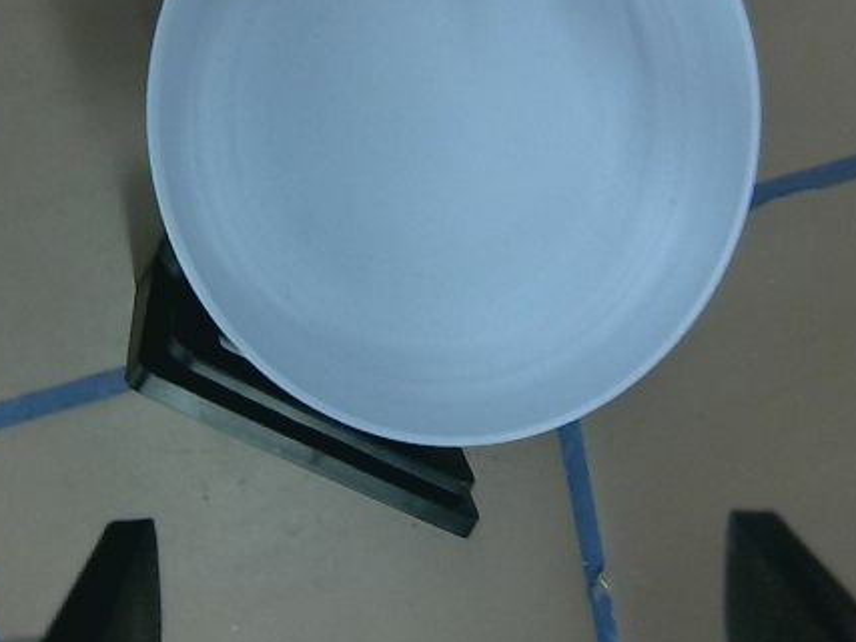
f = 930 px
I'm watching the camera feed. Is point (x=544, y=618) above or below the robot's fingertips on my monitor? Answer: below
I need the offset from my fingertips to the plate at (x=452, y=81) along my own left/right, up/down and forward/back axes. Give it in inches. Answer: 0.7 to the right, then 3.2 up, then 6.6 forward
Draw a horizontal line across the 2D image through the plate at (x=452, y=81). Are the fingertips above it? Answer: no
